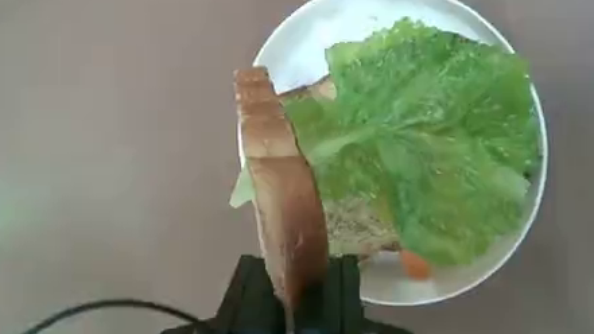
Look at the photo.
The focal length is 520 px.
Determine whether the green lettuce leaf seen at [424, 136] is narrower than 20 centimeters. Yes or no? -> Yes.
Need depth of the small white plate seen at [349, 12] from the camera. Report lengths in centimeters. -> Around 30.4 centimeters.
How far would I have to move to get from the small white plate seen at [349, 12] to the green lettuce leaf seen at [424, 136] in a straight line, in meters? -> Around 0.093 meters.
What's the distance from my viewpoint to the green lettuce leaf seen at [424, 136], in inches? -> Around 10.0 inches.
